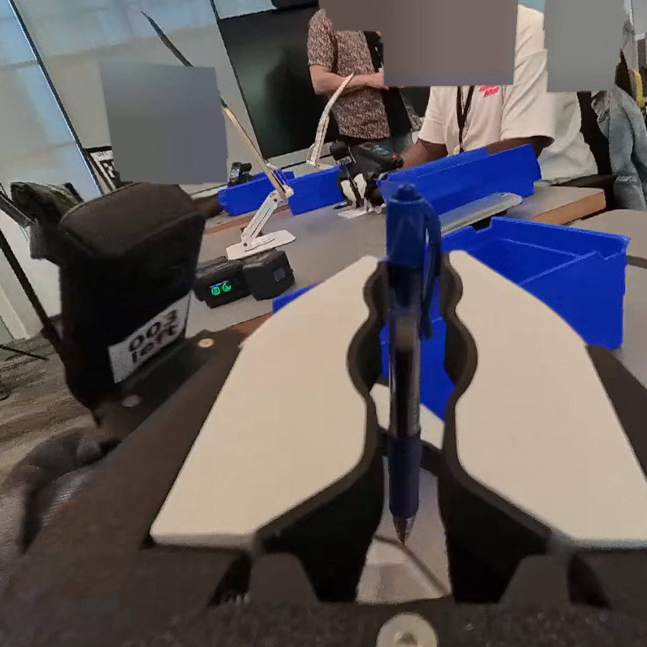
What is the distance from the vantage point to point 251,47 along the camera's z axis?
11.686ft

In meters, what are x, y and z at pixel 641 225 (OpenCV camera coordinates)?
(0.484, -0.148, 0.674)

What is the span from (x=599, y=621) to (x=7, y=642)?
0.203 feet

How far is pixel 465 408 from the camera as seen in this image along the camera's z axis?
0.079 m

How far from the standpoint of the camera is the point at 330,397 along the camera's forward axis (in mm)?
85

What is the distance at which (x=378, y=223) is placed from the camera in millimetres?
1179

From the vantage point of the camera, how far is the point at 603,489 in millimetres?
64

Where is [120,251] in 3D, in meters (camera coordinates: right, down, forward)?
(-0.059, -0.023, 0.168)

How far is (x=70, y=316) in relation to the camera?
0.199 meters

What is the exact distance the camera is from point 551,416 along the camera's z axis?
0.075m

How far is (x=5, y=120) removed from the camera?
181.88 inches

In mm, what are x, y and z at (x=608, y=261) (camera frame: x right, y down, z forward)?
(239, -52, 377)

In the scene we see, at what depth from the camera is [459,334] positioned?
0.094m
